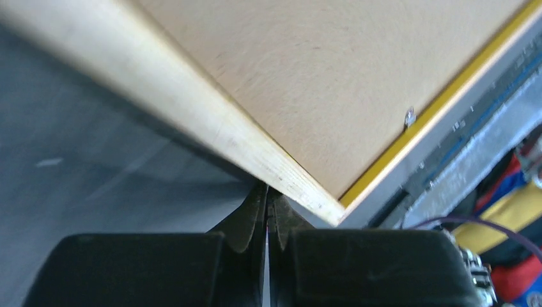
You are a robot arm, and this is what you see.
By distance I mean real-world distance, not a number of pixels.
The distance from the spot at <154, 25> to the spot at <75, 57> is 2.2 cm.
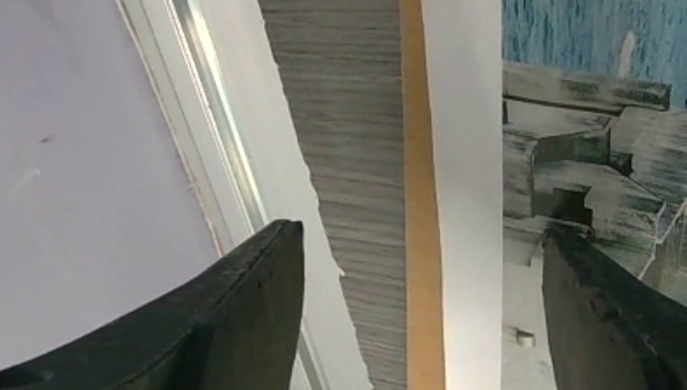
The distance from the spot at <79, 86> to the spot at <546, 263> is 15.6 cm.
